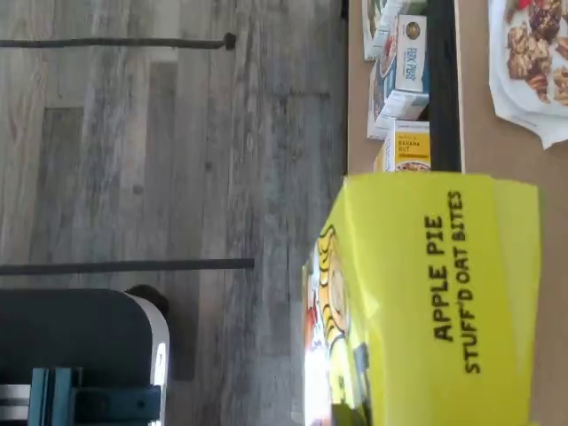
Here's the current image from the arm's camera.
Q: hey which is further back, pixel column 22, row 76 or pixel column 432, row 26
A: pixel column 22, row 76
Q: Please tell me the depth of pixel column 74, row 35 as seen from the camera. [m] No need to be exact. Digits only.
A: 1.12
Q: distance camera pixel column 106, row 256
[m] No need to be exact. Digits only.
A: 1.02
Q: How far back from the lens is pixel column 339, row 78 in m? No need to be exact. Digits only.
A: 1.10
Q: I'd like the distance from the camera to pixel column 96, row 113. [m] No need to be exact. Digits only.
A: 1.08
